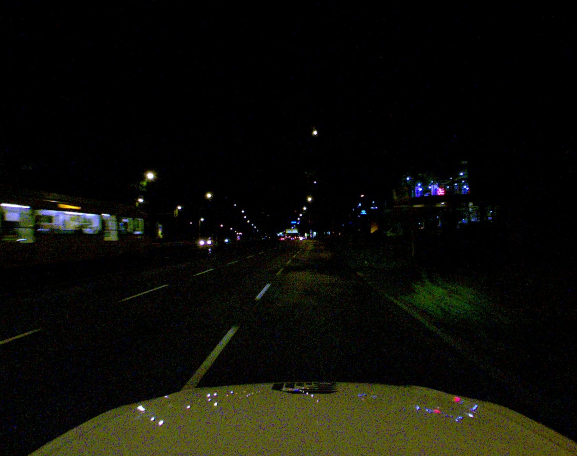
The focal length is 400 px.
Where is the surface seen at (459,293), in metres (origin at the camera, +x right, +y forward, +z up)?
(2.93, 6.68, -1.11)

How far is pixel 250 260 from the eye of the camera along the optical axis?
24592 mm

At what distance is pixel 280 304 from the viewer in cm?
885

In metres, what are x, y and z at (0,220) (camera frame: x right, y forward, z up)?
(-11.10, 15.74, 0.29)

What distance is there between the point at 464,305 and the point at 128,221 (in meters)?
27.0

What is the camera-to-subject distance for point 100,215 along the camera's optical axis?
22893 millimetres

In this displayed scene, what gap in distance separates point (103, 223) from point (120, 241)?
217 centimetres

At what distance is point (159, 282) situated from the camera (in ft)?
44.2

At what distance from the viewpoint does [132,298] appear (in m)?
10.2

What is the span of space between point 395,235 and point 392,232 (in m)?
0.51

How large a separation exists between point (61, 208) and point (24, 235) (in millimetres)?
2826

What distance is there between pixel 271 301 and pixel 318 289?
7.69 feet

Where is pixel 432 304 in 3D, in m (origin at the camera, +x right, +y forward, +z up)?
(2.63, 7.11, -1.36)

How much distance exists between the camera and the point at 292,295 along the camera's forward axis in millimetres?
10104

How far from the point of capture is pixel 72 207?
20517 mm

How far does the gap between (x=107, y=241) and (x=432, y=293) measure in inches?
811

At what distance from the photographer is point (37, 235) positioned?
57.9 feet

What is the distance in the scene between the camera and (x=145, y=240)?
28398 mm
